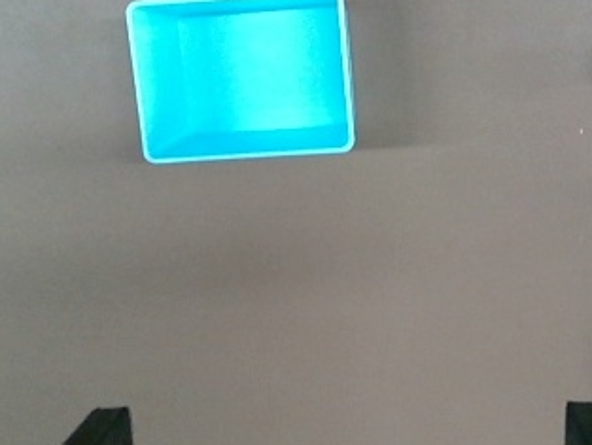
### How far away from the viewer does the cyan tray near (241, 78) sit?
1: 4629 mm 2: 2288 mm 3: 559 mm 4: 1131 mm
3

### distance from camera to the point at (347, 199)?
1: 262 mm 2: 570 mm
2

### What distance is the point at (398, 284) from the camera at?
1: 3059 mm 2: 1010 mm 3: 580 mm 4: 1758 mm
3

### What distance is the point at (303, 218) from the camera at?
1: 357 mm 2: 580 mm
2

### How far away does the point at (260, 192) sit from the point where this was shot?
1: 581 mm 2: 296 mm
1

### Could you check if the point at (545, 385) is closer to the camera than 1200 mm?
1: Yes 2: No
1

